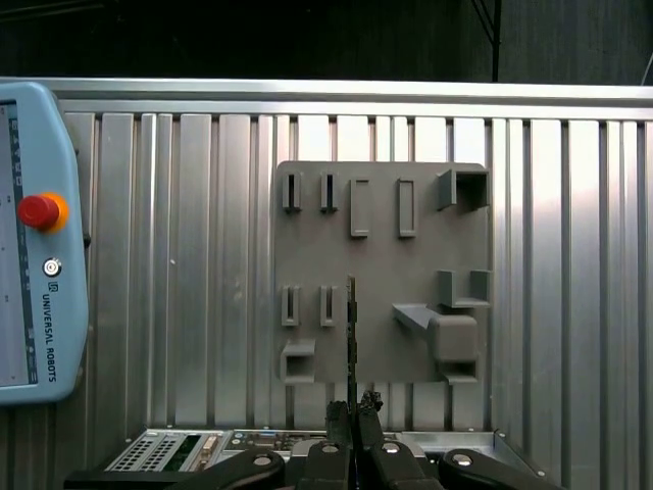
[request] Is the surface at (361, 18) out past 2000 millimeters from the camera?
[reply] nope
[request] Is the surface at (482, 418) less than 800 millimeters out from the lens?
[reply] yep
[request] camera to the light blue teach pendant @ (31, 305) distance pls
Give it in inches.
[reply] 14.5 inches
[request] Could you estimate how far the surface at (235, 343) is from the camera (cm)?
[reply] 40.0 centimeters
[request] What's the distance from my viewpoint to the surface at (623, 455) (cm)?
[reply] 40.2 centimeters
